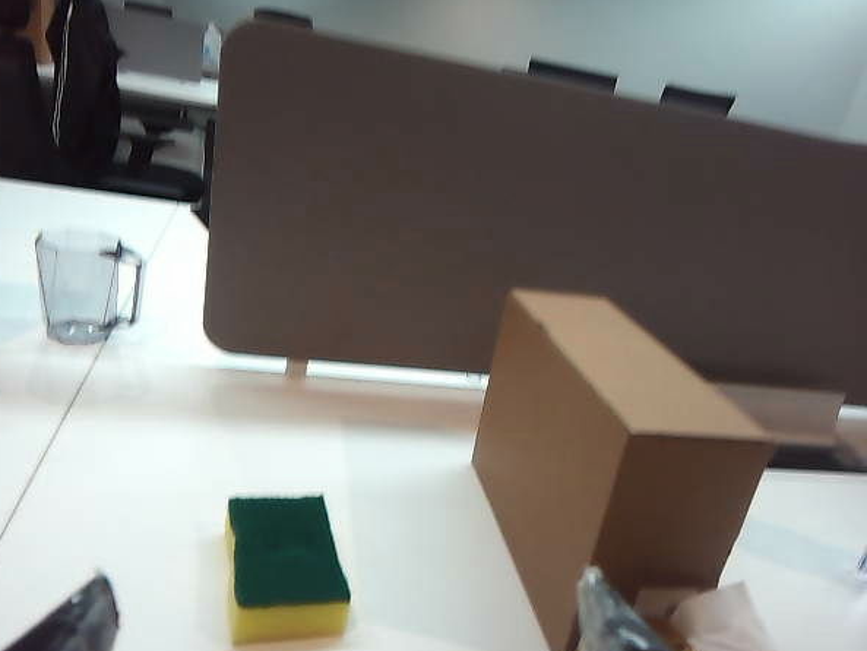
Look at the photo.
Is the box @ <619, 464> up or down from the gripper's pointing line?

Down

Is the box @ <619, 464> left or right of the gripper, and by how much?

Right 0.122 m

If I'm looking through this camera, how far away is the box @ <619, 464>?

Approx. 0.369 m

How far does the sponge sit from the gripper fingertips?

Approx. 0.336 m

